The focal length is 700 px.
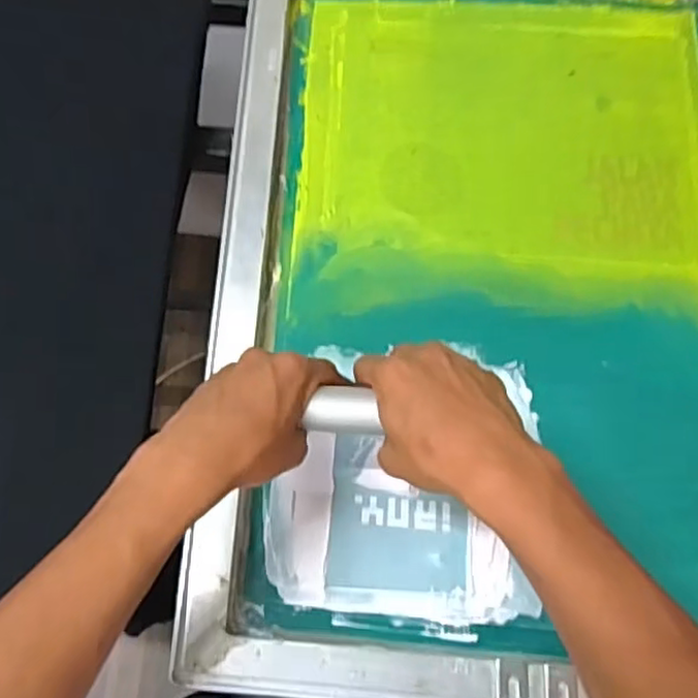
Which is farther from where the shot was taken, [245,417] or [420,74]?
[420,74]

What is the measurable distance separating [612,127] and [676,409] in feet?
0.847

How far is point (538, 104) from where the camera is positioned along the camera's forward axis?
2.179 feet

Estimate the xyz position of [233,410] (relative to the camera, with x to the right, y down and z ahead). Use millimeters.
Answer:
(-64, 34, 370)

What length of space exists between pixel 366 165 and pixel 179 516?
1.288 ft

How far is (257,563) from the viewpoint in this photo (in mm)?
492

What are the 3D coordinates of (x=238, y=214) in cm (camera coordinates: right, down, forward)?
(-9.5, -10.9, 57.2)

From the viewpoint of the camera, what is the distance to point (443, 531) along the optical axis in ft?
1.695

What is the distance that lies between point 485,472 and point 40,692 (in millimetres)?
231

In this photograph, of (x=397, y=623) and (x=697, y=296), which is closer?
(x=397, y=623)

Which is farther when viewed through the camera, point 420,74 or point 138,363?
point 420,74

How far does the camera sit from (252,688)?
444 millimetres

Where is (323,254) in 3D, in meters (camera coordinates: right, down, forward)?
(-0.025, -0.077, 0.588)

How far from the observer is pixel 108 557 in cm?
31.5

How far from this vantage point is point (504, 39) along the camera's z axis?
689 millimetres

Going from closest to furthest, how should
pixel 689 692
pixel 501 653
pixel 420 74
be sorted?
1. pixel 689 692
2. pixel 501 653
3. pixel 420 74

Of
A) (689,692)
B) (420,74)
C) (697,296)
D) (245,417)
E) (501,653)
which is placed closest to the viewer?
(689,692)

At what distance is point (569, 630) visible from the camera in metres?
0.340

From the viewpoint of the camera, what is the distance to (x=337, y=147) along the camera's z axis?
63.1cm

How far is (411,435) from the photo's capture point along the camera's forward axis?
385 millimetres

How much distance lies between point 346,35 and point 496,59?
13.9 centimetres

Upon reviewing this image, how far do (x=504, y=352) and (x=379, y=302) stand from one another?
0.106 meters

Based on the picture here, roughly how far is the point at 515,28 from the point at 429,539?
0.481m
